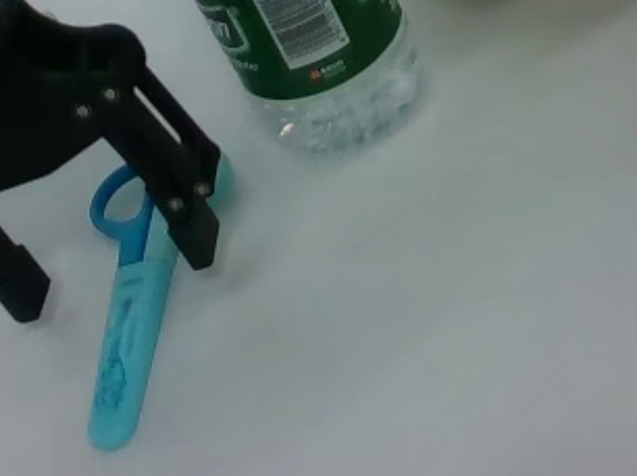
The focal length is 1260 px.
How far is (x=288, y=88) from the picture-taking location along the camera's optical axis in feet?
1.302

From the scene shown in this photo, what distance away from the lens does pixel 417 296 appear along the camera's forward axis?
14.14 inches

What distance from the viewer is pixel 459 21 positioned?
44.5 cm

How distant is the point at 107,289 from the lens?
16.50 inches

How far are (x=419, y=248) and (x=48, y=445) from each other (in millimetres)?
124

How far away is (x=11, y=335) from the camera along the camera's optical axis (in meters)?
0.423

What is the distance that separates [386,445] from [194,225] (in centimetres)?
9.4

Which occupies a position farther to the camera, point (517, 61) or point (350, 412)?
point (517, 61)

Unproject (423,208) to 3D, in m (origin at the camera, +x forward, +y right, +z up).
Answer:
(0.383, 0.032, 0.009)

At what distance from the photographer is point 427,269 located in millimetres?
365

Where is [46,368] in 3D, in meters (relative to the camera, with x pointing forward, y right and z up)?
(0.403, -0.086, -0.041)

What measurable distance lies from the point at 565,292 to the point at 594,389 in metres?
0.034

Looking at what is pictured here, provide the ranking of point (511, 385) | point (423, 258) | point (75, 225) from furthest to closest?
1. point (75, 225)
2. point (423, 258)
3. point (511, 385)

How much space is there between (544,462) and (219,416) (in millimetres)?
97

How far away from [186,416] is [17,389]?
69 mm

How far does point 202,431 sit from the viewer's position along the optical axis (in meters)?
0.357

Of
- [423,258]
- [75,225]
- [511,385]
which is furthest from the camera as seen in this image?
[75,225]

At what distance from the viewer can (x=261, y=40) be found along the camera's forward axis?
38.4cm

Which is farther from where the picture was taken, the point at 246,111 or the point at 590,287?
the point at 246,111

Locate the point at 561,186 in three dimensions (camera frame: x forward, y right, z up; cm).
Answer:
(36.6, 7.1, 1.5)

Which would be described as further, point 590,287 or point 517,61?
point 517,61

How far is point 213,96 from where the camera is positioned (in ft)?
1.557
